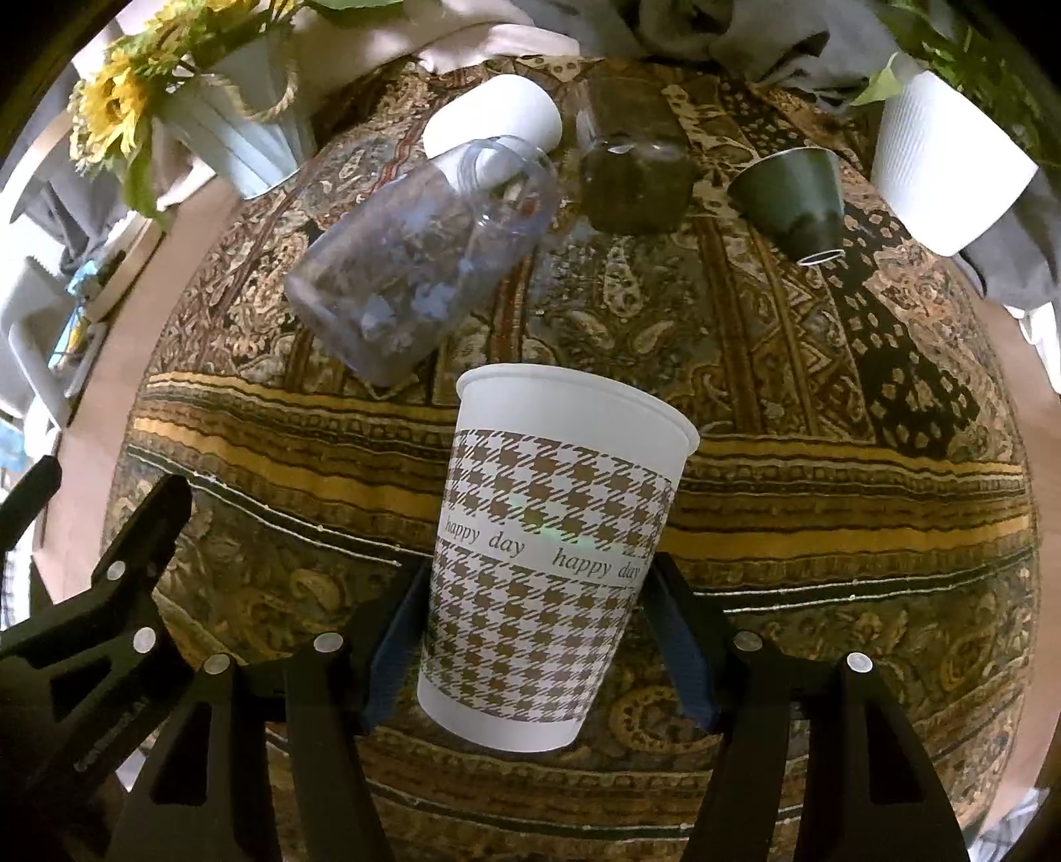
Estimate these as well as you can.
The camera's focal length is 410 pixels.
If the picture were mirrored vertically, on which side of the dark green cup @ <790, 193> would the paper cup @ <565, 465> show up, left or right?
=> left
Suppose the robot is aiming for the dark green cup @ <790, 193> but is positioned above the paper cup @ <565, 465> by mistake. To fix this, should it move right or left?
=> right
